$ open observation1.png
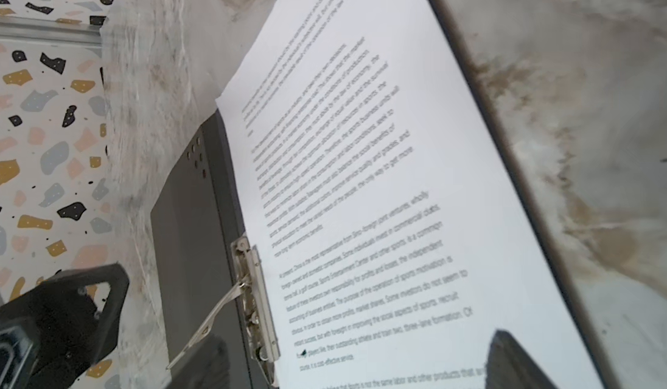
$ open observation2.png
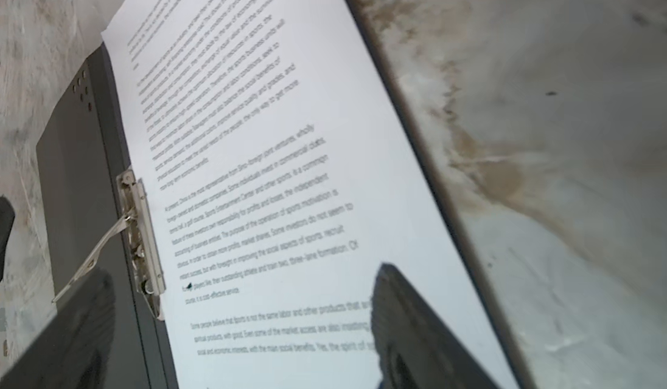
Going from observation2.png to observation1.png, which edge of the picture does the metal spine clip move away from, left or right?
left
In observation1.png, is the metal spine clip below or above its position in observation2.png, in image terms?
below
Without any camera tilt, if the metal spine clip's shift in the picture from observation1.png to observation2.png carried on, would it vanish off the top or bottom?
top
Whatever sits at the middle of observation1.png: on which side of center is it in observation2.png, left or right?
left
